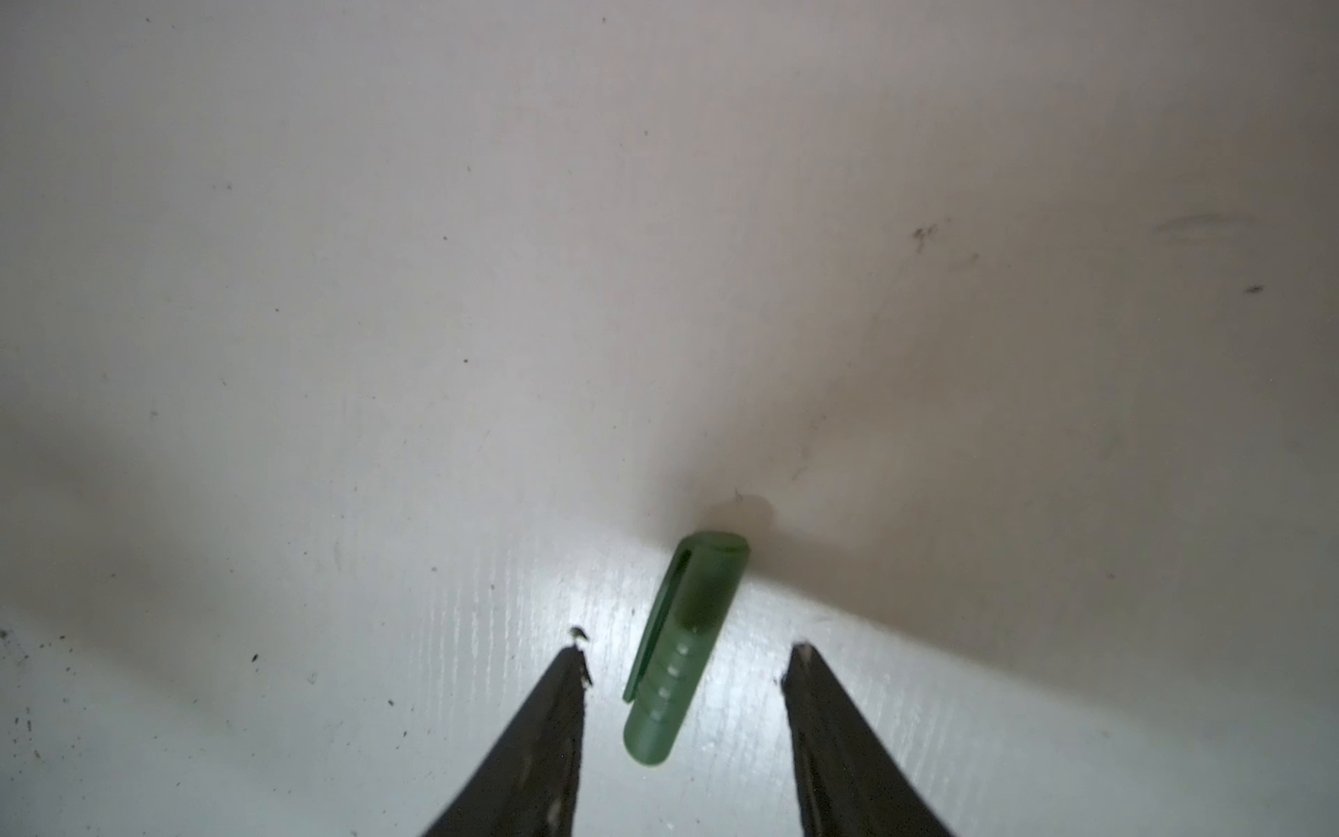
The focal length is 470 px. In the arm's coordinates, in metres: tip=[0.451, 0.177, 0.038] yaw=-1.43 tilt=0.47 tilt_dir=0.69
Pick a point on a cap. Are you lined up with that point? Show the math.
Cap: at (685, 644)
Where the gripper would land: (696, 634)
Error right in the picture ~ -0.002 m
Error up in the picture ~ -0.003 m
Picture right, in the arm's axes = (cos(yaw), sin(yaw)) = (cos(-1.43), sin(-1.43)) = (0.140, -0.990)
Picture up, in the arm's axes = (-sin(yaw), cos(yaw)) = (0.990, 0.140)
Move = error right * picture right + error up * picture up = -0.002 * (0.140, -0.990) + (-0.003) * (0.990, 0.140) = (-0.003, 0.002) m
Target = tip + move = (0.451, 0.177) + (-0.003, 0.002) = (0.448, 0.179) m
Length of the move = sqrt((-0.003)**2 + 0.002**2) = 0.004 m
Lined up (within 0.02 m)? 0.004 < 0.02, so yes
